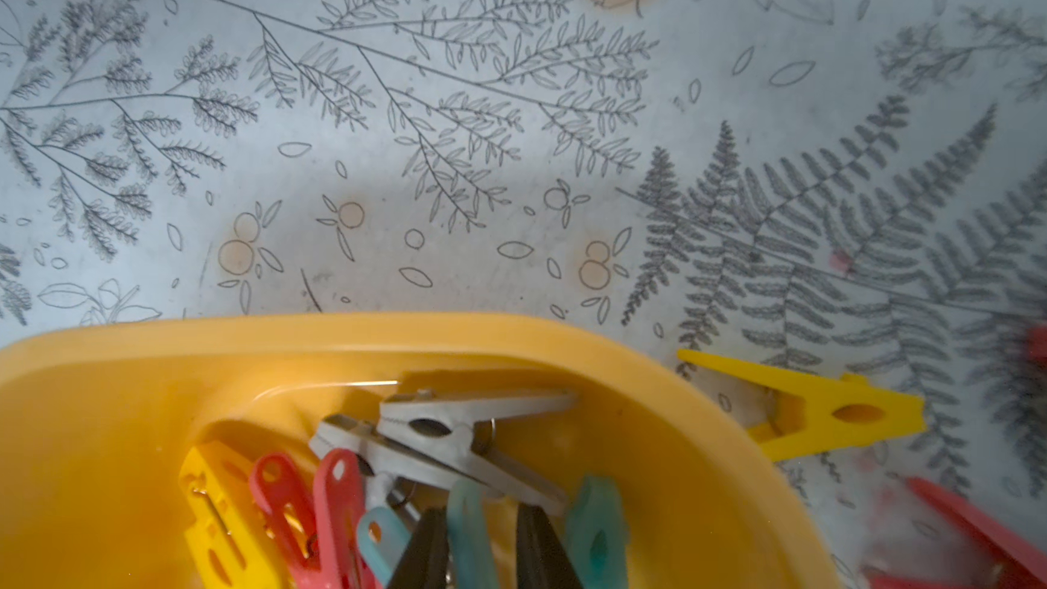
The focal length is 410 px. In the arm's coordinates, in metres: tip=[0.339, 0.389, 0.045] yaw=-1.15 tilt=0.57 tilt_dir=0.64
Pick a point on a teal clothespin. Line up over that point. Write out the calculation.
Teal clothespin: at (472, 538)
Going straight down, the gripper lands at: (483, 529)
Offset right in the picture ~ -0.001 m
Offset up in the picture ~ -0.001 m
Picture right, in the arm's axes = (cos(yaw), sin(yaw)) = (cos(-1.15), sin(-1.15)) = (0.408, -0.913)
Picture up, in the arm's axes = (-sin(yaw), cos(yaw)) = (0.913, 0.408)
Move = offset right * picture right + offset up * picture up = -0.001 * (0.408, -0.913) + (-0.001) * (0.913, 0.408) = (-0.001, 0.001) m
Target = tip + move = (0.339, 0.389) + (-0.001, 0.001) = (0.338, 0.390) m
Length of the move = sqrt((-0.001)**2 + 0.001**2) = 0.001 m
Lined up to begin with (within 0.02 m)? 0.001 < 0.02, so yes
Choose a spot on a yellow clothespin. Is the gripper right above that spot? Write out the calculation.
Yellow clothespin: at (816, 411)
Going straight down, the gripper lands at: (483, 529)
Offset right in the picture ~ 0.083 m
Offset up in the picture ~ 0.025 m
Picture right, in the arm's axes = (cos(yaw), sin(yaw)) = (cos(-1.15), sin(-1.15)) = (0.408, -0.913)
Picture up, in the arm's axes = (-sin(yaw), cos(yaw)) = (0.913, 0.408)
Move = offset right * picture right + offset up * picture up = 0.083 * (0.408, -0.913) + 0.025 * (0.913, 0.408) = (0.057, -0.066) m
Target = tip + move = (0.339, 0.389) + (0.057, -0.066) = (0.396, 0.323) m
Length of the move = sqrt(0.057**2 + (-0.066)**2) = 0.087 m
Lined up (within 0.02 m)? 0.087 >= 0.02, so no
